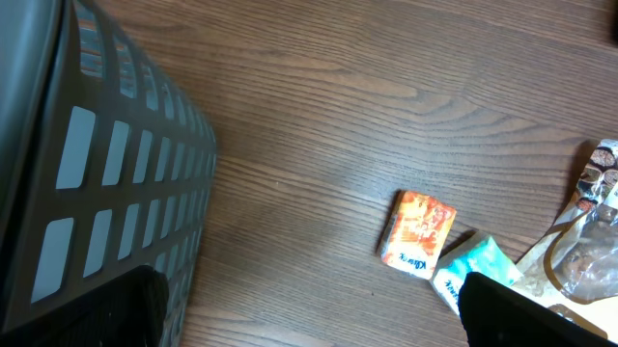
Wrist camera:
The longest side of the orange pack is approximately three inches.
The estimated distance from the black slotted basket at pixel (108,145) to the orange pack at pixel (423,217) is eleven inches.
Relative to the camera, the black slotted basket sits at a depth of five inches.
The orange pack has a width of two inches.
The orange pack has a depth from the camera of twelve inches.
